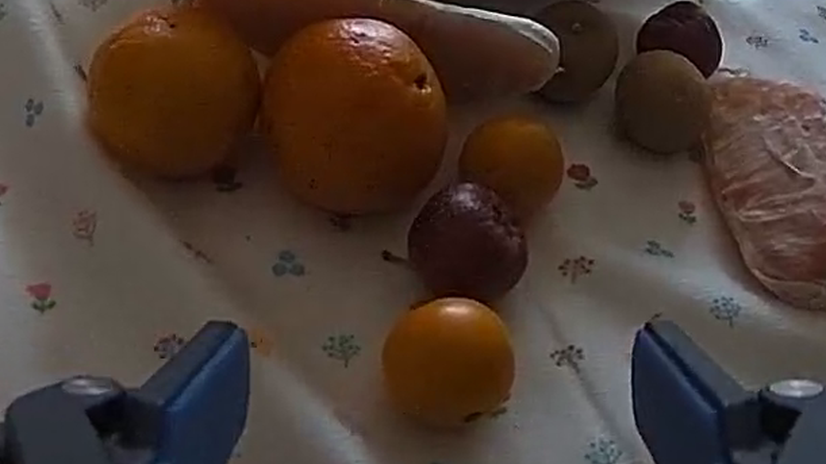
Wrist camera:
(1) A hand sweeping in sideways from the left side of the frame would come level with which one first, the dark wrinkled fruit at pixel column 468, row 241 or the small orange fruit at pixel column 175, row 83?
Solution: the small orange fruit
(2) To nest the dark wrinkled fruit at pixel column 468, row 241 onto the small orange fruit at pixel column 175, row 83, which horizontal direction must the dark wrinkled fruit at pixel column 468, row 241 move as the camera sees it: left or right?
Solution: left
